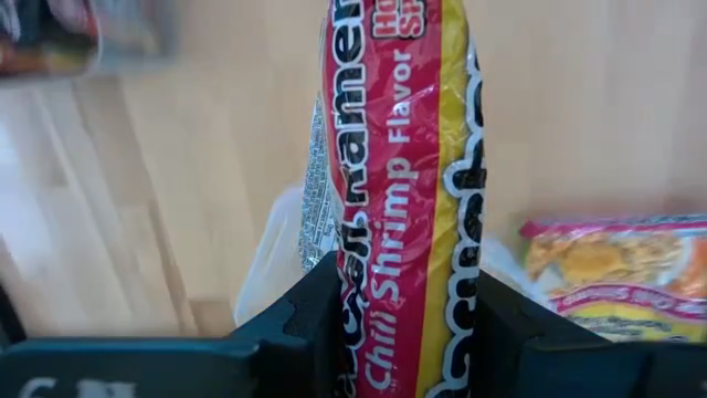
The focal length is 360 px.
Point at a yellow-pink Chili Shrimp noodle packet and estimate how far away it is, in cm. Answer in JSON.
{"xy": [403, 166], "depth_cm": 6.3}
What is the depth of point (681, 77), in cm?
24.0
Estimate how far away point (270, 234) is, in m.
0.34
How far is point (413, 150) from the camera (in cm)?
6.2
